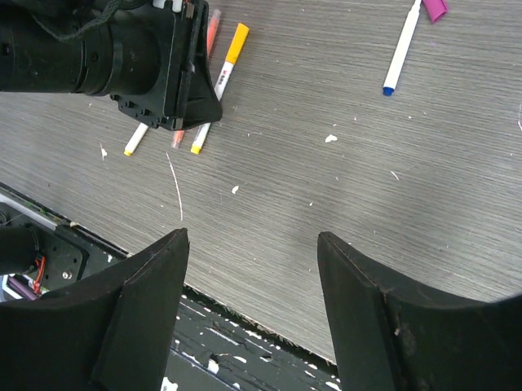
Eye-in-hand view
Increasing the gripper's distance from the yellow cap at pixel (x=241, y=32) requires a lateral move to the right.
To sit at the horizontal centre of the frame, the magenta cap at pixel (x=435, y=15) should move left.
